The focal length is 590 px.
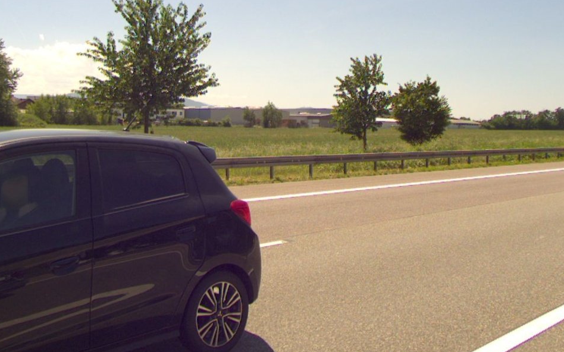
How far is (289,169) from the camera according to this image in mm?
22873

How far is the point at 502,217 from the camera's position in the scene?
36.1ft

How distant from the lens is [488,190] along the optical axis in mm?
15948

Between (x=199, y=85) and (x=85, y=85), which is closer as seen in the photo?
(x=85, y=85)

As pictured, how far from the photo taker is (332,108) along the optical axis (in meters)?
33.3

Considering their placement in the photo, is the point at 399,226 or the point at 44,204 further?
the point at 399,226

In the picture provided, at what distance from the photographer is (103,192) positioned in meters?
3.75

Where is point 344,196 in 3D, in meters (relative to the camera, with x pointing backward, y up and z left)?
(-14.01, -0.44, -1.39)

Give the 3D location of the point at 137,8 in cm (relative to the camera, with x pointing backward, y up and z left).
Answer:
(-2200, 623, 557)

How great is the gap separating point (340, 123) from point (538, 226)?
2327 centimetres

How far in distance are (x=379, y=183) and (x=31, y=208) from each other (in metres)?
14.3

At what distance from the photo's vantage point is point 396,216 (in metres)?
11.1

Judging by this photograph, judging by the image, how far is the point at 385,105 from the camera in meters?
32.5

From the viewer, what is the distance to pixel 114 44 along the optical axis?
20.6m

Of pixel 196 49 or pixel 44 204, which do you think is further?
pixel 196 49

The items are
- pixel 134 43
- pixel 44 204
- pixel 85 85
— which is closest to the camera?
pixel 44 204

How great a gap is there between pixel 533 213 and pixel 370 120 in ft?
68.2

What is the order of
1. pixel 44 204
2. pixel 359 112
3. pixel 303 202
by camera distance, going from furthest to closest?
pixel 359 112 → pixel 303 202 → pixel 44 204

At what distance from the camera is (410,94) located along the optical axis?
36.6 metres

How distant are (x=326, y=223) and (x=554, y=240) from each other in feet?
10.4

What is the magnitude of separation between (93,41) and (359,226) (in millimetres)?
16110

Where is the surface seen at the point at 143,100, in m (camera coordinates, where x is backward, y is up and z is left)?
(-22.48, 2.82, 5.40)

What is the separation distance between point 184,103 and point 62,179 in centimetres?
2114
